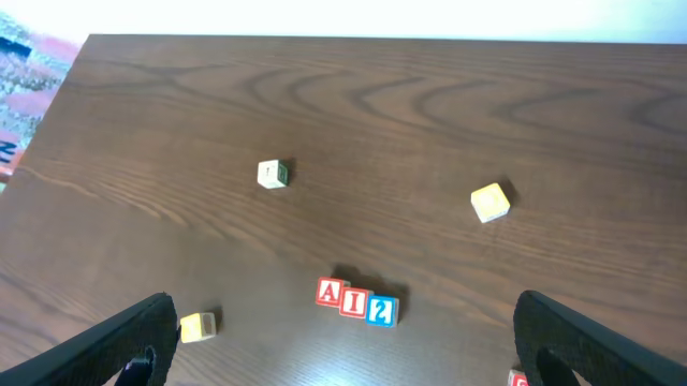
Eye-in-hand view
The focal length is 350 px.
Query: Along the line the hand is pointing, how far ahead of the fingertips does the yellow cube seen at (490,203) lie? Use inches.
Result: In the gripper's forward direction, the gap from the tips to the yellow cube seen at (490,203) measures 10.3 inches.
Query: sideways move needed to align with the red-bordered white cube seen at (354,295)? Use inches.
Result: The sideways correction needed to align the end effector with the red-bordered white cube seen at (354,295) is 0.6 inches to the right.
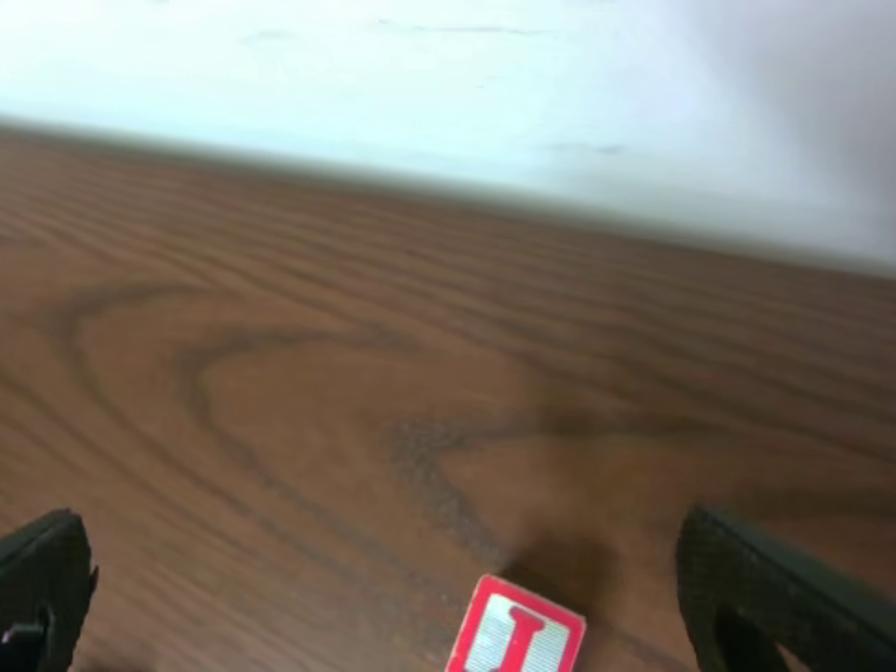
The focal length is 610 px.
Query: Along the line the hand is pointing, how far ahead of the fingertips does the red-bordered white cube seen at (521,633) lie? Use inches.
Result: In the gripper's forward direction, the gap from the tips to the red-bordered white cube seen at (521,633) measures 1.7 inches.
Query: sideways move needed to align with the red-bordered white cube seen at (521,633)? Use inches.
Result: The sideways correction needed to align the end effector with the red-bordered white cube seen at (521,633) is 1.6 inches to the right.
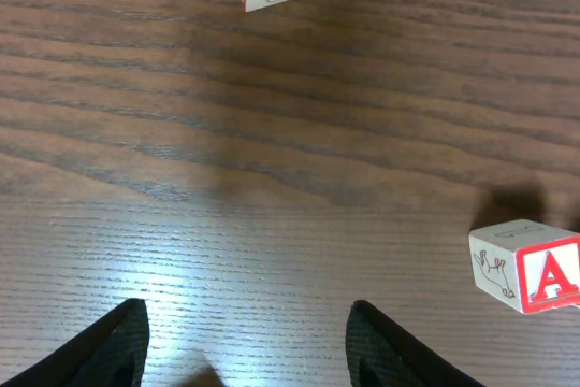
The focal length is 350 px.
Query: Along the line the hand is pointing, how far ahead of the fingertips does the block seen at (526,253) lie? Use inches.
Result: In the gripper's forward direction, the gap from the tips to the block seen at (526,253) measures 1.9 inches.
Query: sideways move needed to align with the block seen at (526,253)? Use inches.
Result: The sideways correction needed to align the end effector with the block seen at (526,253) is 4.6 inches to the right.
